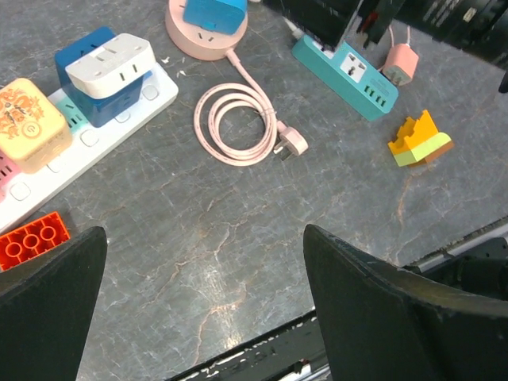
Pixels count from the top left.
Camera depth of the teal power strip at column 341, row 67 relative to the blue plastic plug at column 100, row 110: farther.
In the frame, the teal power strip relative to the blue plastic plug is on the right.
